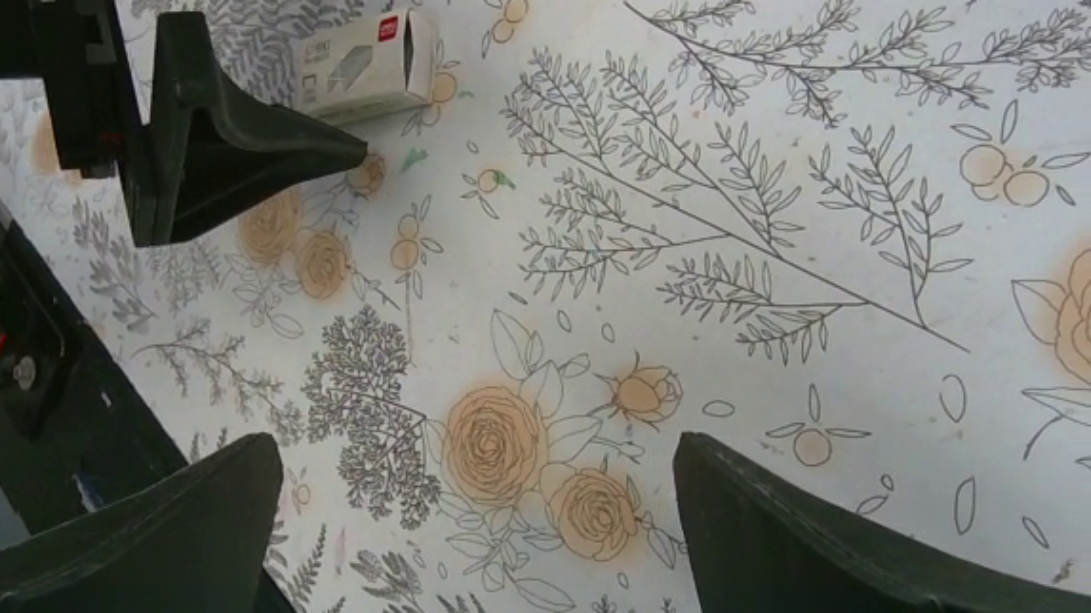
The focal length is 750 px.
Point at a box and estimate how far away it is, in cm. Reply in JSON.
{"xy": [364, 69], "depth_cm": 26.4}
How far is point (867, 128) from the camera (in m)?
0.187
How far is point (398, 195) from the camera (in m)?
0.275
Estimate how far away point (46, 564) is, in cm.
8.1
